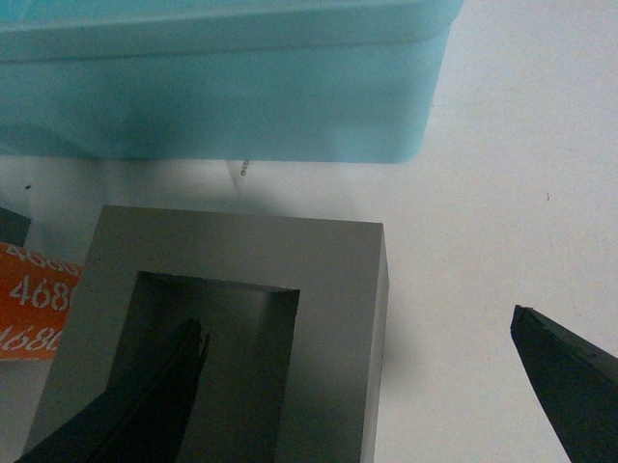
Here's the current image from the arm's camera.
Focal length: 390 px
Input: How far must the end effector travel sideways and vertically to aim directly at the box at pixel x=293, y=79? Measure in cm. Tell me briefly.
Output: Just 1.4 cm left and 5.1 cm up.
Input: gripper pushed 2 cm where it points... still short of the orange cylinder?
Output: Yes
Input: Which direction and how far sideways to align the fingertips with the orange cylinder? Measure in cm. Tell me briefly.
Output: Roughly 11.9 cm left.
